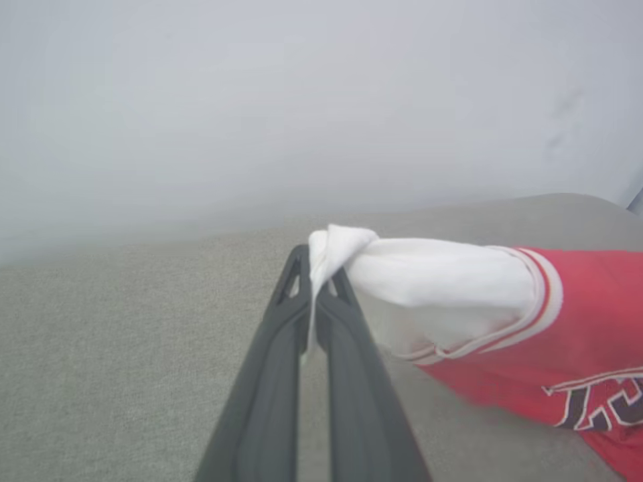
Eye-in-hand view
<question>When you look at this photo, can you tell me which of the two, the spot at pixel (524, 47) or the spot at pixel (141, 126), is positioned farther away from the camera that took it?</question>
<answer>the spot at pixel (524, 47)</answer>
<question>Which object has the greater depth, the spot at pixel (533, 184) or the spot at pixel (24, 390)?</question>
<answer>the spot at pixel (533, 184)</answer>
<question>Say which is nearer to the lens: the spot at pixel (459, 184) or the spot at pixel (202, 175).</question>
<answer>the spot at pixel (202, 175)</answer>
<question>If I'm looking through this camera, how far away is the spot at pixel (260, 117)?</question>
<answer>51.5 centimeters</answer>
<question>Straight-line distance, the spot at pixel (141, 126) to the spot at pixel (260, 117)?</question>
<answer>17.6 centimeters</answer>
